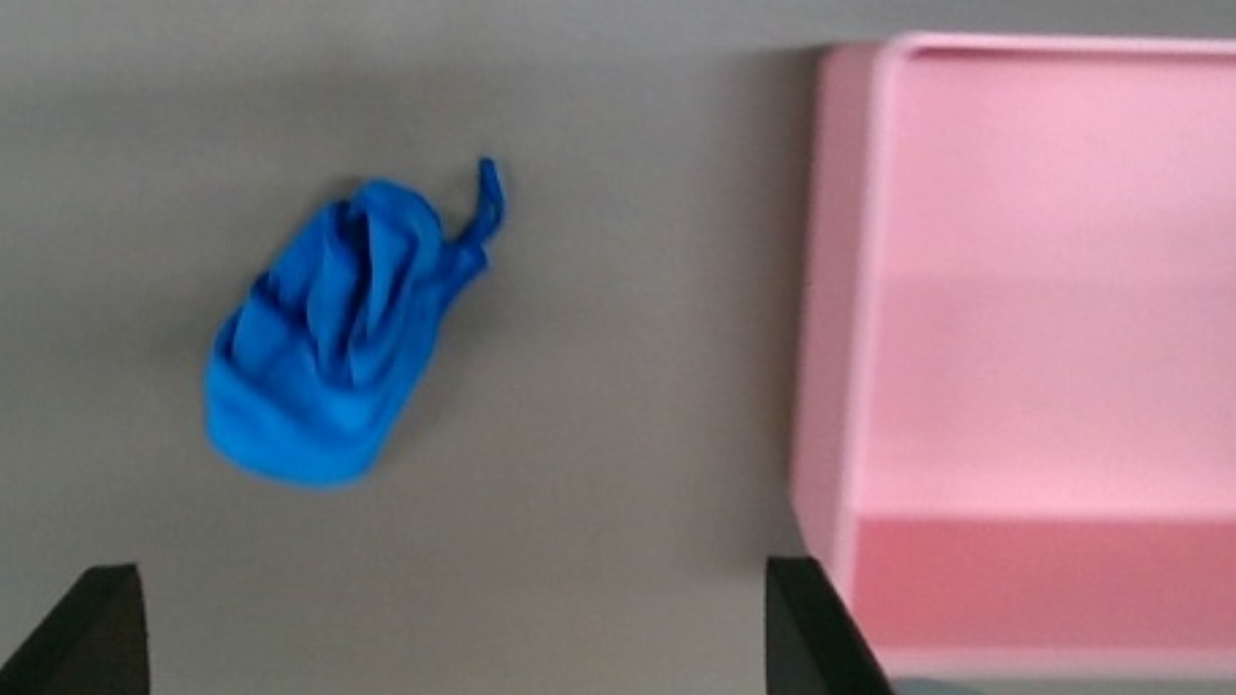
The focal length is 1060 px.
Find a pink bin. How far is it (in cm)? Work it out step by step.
Position in the image: (1096, 395)
Edge pixels: (1090, 42), (1090, 671)
Size in pixels = 671 - 42 = 629 px
Real size ~ 25.5 cm
Depth = focal length * real size / size in pixels = 1060 * 25.5 / 629 = 43.0 cm
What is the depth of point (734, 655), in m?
0.508
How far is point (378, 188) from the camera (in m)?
0.430
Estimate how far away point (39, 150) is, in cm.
45.7
